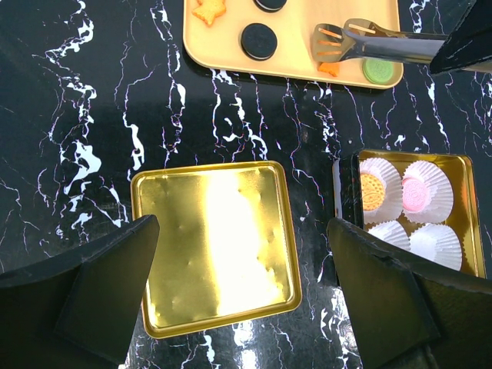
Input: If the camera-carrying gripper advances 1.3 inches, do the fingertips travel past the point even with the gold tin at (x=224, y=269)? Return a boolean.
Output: false
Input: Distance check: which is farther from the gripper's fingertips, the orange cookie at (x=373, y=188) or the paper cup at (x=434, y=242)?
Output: the paper cup
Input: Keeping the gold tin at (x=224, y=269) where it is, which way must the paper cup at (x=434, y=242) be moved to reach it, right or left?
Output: left
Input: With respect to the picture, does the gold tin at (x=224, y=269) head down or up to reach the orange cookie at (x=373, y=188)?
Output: up
